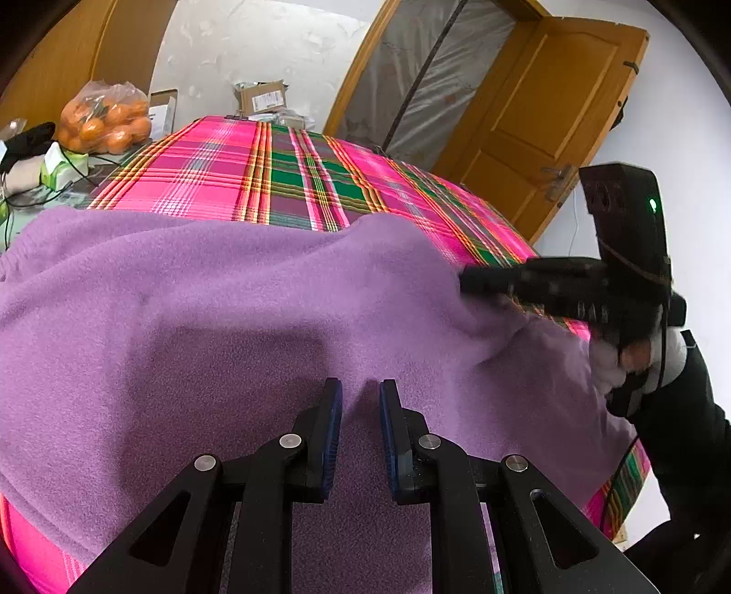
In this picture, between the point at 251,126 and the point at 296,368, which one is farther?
the point at 251,126

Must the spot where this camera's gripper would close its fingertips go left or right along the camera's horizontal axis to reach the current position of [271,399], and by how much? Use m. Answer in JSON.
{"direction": "left", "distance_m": 0.038}

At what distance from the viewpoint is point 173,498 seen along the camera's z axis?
1.83 inches

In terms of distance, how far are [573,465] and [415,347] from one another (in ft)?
0.517

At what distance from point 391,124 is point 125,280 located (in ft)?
5.914

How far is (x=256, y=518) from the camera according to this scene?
0.046 m

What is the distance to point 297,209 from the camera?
9.50 inches

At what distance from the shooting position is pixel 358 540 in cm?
8.4

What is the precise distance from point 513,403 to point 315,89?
1427 millimetres

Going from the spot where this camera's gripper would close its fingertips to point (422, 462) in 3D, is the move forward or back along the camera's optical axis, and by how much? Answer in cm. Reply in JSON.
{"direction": "back", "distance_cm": 6.0}

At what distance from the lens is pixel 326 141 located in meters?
0.480

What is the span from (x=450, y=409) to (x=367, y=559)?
85 millimetres

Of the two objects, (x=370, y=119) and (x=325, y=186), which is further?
(x=370, y=119)

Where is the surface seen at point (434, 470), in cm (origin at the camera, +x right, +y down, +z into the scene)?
(1.9, 4.2, 6.7)

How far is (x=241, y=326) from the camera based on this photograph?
0.123 metres

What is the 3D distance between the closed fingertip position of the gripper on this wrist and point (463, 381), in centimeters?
6.1

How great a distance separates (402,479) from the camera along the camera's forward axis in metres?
0.065

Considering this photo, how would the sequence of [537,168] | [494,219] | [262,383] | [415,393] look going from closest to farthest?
[262,383], [415,393], [494,219], [537,168]

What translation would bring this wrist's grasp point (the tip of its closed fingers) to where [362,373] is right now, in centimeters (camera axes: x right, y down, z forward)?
(-0.1, -0.7, 0.2)

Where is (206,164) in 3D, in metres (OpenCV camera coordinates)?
(-0.172, -0.164, 0.244)

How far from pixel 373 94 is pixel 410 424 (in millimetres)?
1783

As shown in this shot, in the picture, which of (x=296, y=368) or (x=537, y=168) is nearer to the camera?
(x=296, y=368)

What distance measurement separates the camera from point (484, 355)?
0.574 ft

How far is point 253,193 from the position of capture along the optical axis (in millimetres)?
236

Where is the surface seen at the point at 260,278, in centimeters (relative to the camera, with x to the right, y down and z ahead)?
(-5.5, -1.9, 14.4)

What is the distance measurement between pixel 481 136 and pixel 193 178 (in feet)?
5.336

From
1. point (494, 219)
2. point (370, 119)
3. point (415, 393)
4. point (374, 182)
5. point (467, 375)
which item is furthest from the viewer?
point (370, 119)
